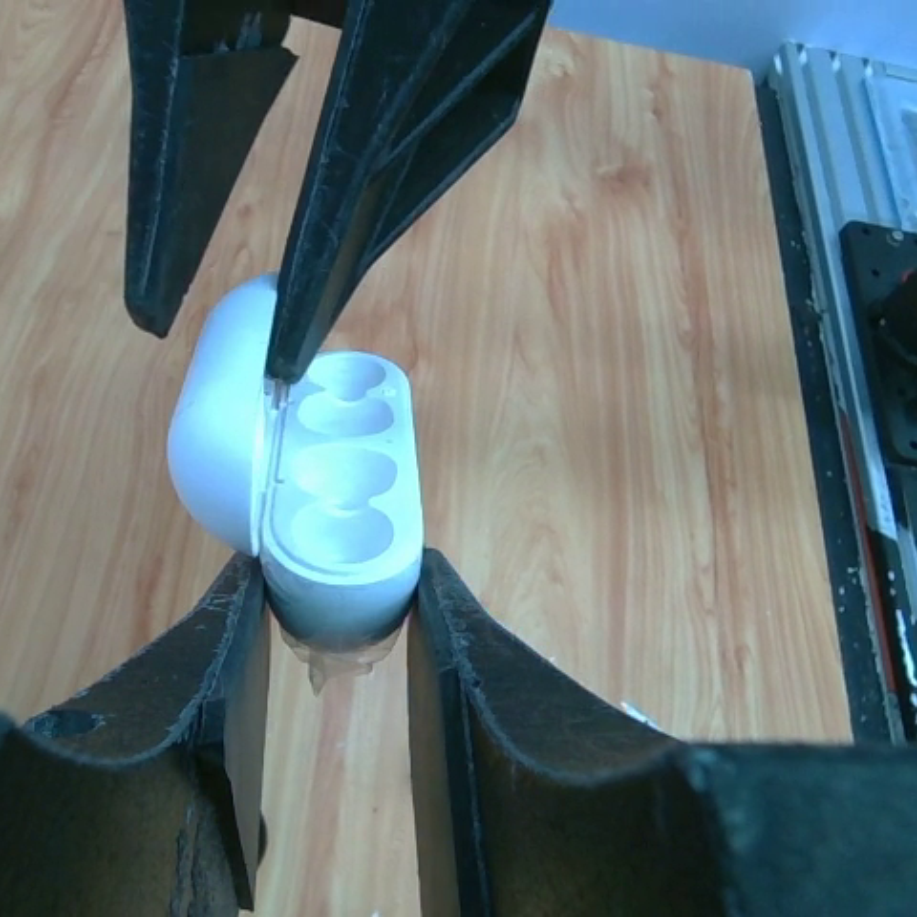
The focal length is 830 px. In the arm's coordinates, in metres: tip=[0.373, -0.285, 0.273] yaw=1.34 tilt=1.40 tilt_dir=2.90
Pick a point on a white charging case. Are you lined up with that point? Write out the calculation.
White charging case: pixel (293, 472)
Where the gripper would land if lowered vertically: (343, 563)
Error right in the picture ≈ -0.010 m
Error up in the picture ≈ 0.003 m
Picture right, in the arm's axes = (cos(yaw), sin(yaw)) = (cos(1.34), sin(1.34)) = (0.229, 0.973)
Picture up, in the arm's axes = (-sin(yaw), cos(yaw)) = (-0.973, 0.229)
Move = error right × picture right + error up × picture up = -0.010 × (0.229, 0.973) + 0.003 × (-0.973, 0.229) = (-0.005, -0.009) m
Goal = tip + move = (0.373, -0.285) + (-0.005, -0.009) = (0.368, -0.294) m
Distance to move = √((-0.005)² + (-0.009)²) = 0.010 m
Lined up (within 0.02 m)? 0.010 < 0.02, so yes
